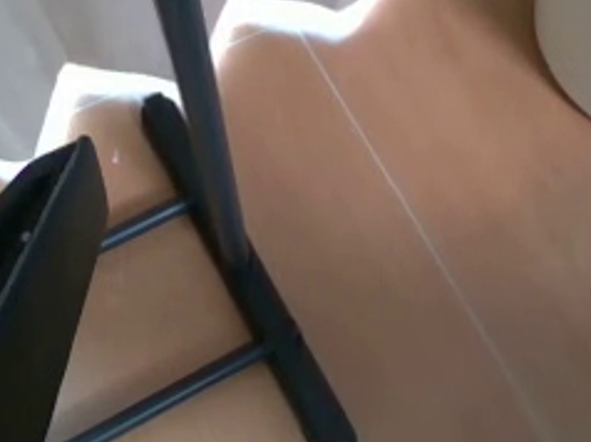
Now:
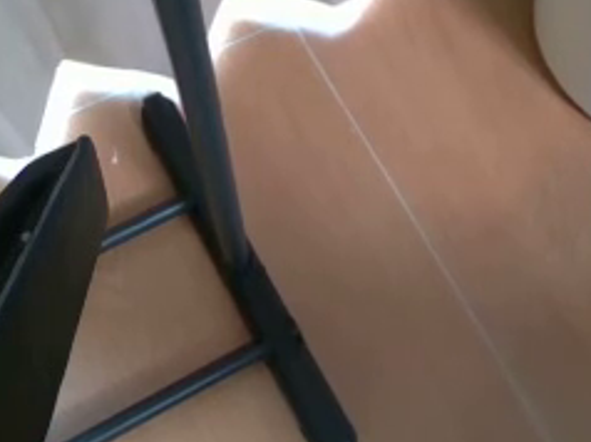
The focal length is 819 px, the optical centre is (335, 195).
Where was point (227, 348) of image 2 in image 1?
[227, 348]
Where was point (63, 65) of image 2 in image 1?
[65, 69]
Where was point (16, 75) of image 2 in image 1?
[16, 77]
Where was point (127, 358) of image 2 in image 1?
[128, 358]
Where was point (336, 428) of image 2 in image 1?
[336, 428]
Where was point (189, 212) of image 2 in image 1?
[190, 212]
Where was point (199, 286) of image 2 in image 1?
[200, 287]
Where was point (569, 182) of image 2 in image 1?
[570, 183]
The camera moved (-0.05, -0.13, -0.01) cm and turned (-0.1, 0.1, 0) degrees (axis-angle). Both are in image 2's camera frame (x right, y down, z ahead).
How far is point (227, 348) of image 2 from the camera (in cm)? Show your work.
Same point in image 1: (227, 348)
Lens distortion: small
Without the rotation = (227, 348) rotated by (0.1, -0.1, 0) degrees = (226, 347)
Shift in x = 226 - 227 = -1 px, too small to triangulate
Depth ≈ 77.0 cm
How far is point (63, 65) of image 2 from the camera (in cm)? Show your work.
Same point in image 1: (65, 69)
Lens distortion: small
Without the rotation = (65, 69) rotated by (0.1, -0.1, 0) degrees = (63, 67)
Shift in y = 67 - 65 = 2 px, too small to triangulate
Depth ≈ 84.0 cm
